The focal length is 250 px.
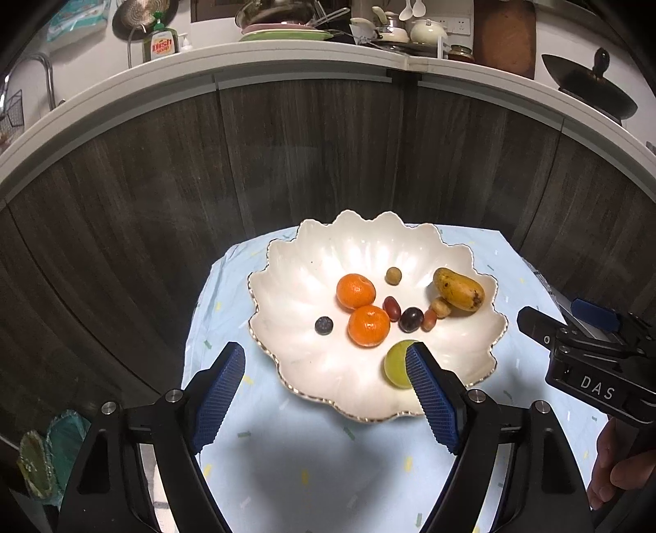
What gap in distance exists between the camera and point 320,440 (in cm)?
20.2

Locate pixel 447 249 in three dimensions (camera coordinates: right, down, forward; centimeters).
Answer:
(16.7, -4.1, 31.4)

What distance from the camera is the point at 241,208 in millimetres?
430

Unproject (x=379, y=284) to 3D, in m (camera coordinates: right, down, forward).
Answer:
(0.075, 0.008, 0.336)

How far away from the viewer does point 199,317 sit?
29.7 cm

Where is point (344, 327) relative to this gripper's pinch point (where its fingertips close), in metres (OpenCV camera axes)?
(0.023, 0.022, 0.158)

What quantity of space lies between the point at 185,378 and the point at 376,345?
0.723ft

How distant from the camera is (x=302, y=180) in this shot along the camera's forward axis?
477mm

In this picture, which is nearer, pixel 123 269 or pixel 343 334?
pixel 343 334

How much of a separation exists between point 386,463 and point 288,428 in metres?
0.10

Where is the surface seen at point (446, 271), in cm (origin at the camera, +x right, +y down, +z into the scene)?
(14.8, -0.9, 28.1)

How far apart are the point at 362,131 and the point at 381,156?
98 mm

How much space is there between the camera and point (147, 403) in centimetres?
52.5

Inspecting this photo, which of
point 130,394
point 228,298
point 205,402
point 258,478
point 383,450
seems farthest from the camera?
point 130,394

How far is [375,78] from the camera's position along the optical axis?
409mm

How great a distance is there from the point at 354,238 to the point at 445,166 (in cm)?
35.0

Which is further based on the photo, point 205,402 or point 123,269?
point 123,269

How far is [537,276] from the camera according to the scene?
0.34m

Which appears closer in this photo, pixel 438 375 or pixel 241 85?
pixel 438 375

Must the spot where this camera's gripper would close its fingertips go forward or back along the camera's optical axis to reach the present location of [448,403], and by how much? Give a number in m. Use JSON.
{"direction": "back", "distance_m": 0.061}

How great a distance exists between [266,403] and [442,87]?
64.9cm

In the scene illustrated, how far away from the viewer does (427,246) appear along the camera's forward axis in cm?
33.2

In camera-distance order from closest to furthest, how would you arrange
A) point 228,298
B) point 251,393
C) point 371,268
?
point 251,393, point 228,298, point 371,268

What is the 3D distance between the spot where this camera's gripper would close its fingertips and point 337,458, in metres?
0.14

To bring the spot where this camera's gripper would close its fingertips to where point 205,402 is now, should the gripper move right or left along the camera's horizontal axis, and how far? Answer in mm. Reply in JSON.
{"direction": "left", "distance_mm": 40}

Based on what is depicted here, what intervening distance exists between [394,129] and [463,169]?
0.20 meters

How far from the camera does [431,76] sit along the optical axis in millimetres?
390
